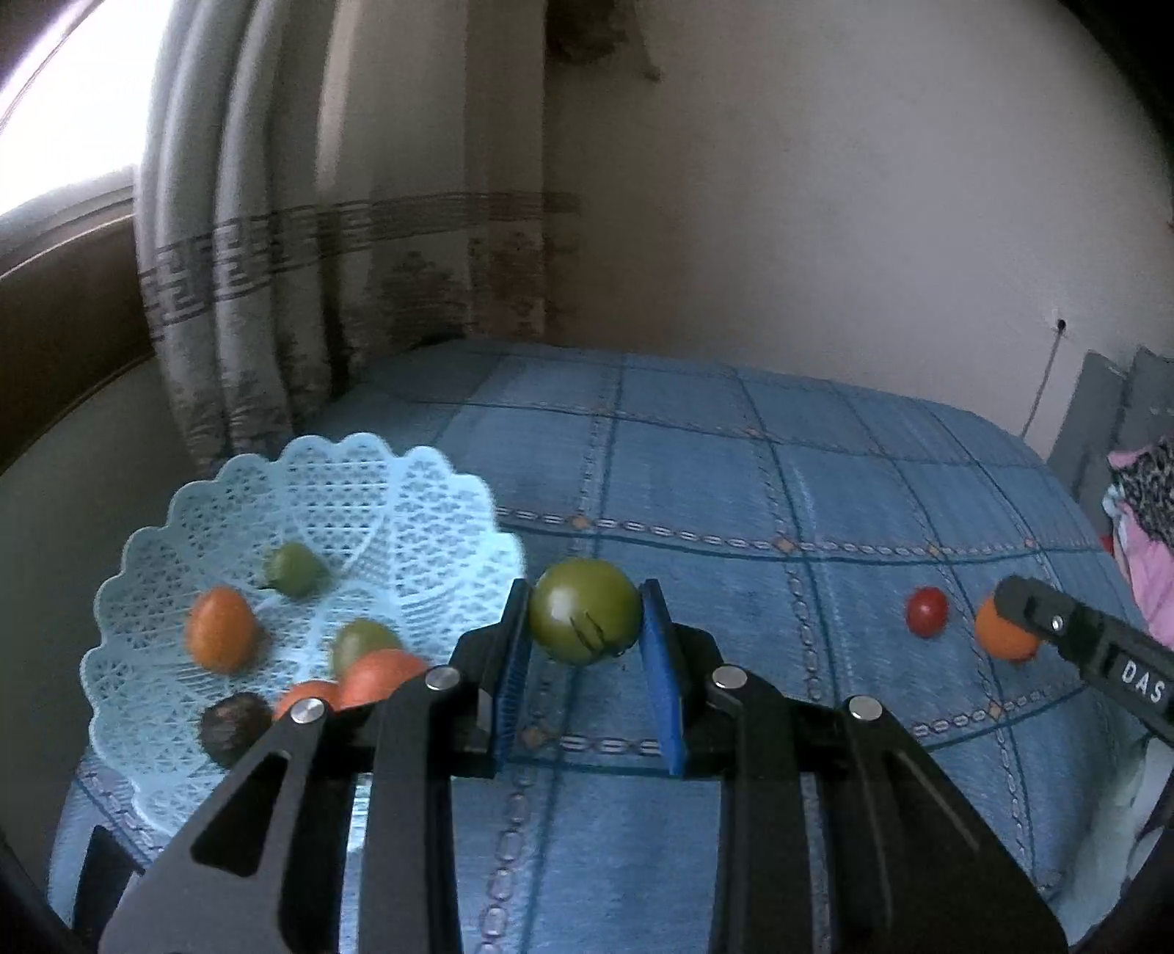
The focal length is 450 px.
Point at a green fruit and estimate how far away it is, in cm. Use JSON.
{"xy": [585, 607], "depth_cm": 10.7}
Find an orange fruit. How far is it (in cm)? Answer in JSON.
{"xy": [221, 624], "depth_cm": 15.0}
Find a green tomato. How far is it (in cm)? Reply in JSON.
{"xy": [295, 571], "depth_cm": 19.2}
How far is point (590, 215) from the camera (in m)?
0.96
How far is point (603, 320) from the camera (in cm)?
111.0
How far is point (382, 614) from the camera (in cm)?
20.1
